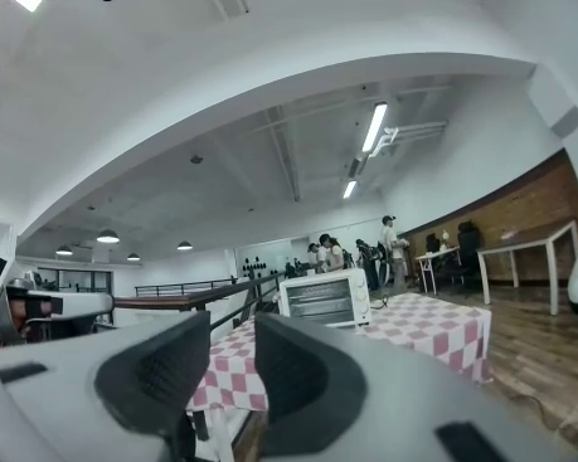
Prompt: Say the depth of the spot at (324, 291). A rough figure will do.
Response: 119 centimeters

Prompt: Could you estimate how far the spot at (358, 90) is from the camera? A rough figure will do.
Response: 267 centimeters

Prompt: the depth at the spot at (202, 103)? A rough figure will do.
Response: 103 centimeters

Prompt: How far back from the lens is the spot at (289, 166)? A rough figure will do.
Response: 457 centimeters

Prompt: Distance of the spot at (212, 399) from the lens? A rough figure will do.
Response: 64 centimeters

Prompt: Estimate how far from the lens the spot at (335, 183) is. A rough figure will do.
Response: 617 centimeters

Prompt: please estimate depth for the spot at (339, 142)
A rough figure will do.
Response: 411 centimeters

